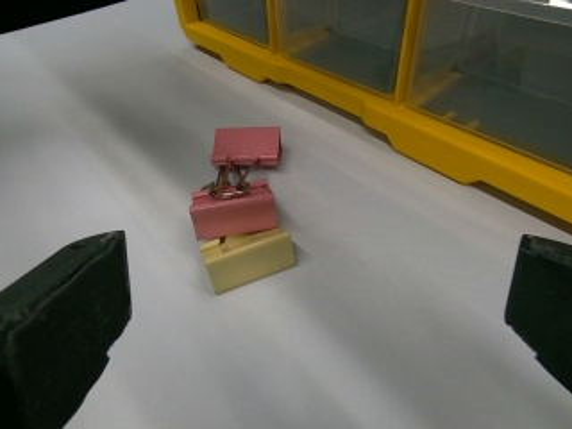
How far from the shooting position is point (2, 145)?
0.970 ft

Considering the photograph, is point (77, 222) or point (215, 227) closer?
point (215, 227)

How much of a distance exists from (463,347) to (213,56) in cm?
33.7

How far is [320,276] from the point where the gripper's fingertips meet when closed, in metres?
0.08

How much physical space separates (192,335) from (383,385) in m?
0.08

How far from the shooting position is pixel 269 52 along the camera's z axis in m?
0.32

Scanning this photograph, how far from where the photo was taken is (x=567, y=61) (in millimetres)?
169

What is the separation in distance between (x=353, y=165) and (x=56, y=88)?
0.30 m

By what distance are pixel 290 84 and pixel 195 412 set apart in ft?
0.85

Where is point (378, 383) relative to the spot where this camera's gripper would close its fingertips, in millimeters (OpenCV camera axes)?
(29, 59, 38)

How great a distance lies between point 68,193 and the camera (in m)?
0.25

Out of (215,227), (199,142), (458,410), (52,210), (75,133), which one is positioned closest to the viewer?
(458,410)

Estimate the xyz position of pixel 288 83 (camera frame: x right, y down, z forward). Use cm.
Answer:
(0.2, -10.3, 30.5)

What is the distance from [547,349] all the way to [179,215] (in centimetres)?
18.7

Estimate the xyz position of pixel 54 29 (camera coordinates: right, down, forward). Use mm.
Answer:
(-291, -233, 479)

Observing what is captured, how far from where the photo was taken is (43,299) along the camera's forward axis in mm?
61

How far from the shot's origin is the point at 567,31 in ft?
0.53

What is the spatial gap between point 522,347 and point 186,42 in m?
0.40

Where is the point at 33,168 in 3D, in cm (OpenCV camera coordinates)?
(-17.9, -3.2, 27.0)

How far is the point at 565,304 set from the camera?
0.08 meters

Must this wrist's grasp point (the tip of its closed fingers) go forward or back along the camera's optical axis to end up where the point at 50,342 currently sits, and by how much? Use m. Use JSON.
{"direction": "back", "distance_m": 0.052}

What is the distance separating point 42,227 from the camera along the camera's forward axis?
227 mm

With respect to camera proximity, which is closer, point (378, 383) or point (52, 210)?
point (378, 383)

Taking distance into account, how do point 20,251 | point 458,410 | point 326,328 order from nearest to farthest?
point 458,410 < point 326,328 < point 20,251

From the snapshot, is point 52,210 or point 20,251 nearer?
point 20,251

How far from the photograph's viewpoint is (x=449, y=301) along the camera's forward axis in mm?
173

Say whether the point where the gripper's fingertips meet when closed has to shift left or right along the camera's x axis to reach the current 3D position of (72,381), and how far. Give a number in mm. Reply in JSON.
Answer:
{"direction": "left", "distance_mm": 43}
